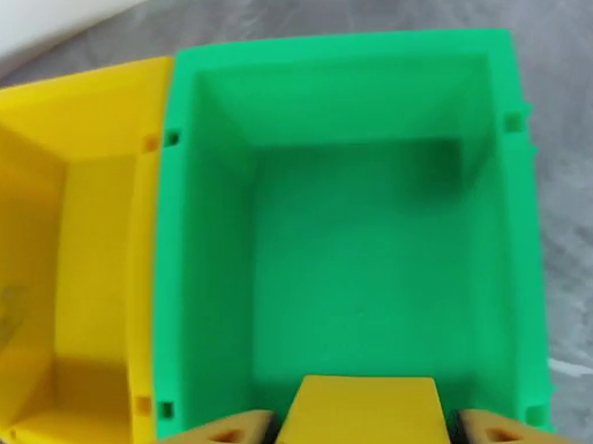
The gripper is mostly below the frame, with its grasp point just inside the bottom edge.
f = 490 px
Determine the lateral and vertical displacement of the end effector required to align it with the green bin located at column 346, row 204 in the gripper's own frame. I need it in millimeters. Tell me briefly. Move 9 mm left and 22 mm down.
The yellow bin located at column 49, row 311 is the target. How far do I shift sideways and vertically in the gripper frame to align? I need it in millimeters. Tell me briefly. You'd move 171 mm left and 73 mm down.
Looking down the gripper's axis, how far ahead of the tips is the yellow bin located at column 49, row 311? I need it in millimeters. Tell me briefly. Approx. 103 mm.
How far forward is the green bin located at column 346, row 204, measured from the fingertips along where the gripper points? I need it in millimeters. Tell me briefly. Roughly 135 mm ahead of the tips.
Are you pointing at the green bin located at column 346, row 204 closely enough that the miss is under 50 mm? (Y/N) Y.
